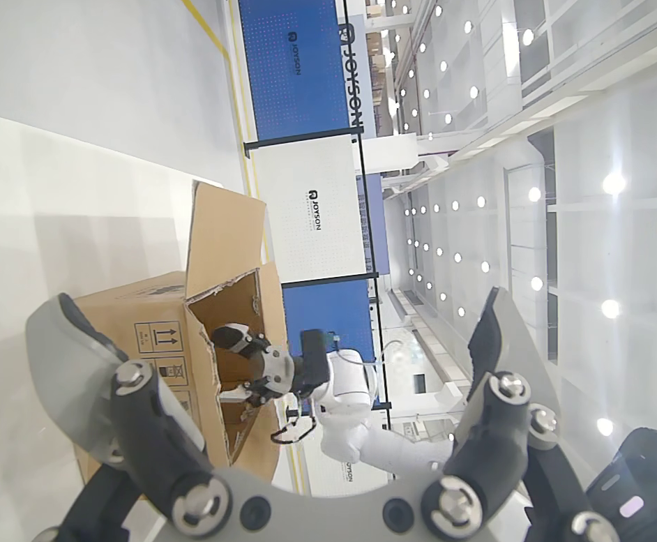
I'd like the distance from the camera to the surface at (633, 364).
roughly 3.48 meters
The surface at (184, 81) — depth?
roughly 2.12 meters
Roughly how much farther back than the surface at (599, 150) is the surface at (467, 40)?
roughly 1.67 meters
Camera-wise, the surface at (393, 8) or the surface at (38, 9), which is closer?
the surface at (38, 9)
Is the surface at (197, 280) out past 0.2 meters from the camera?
yes
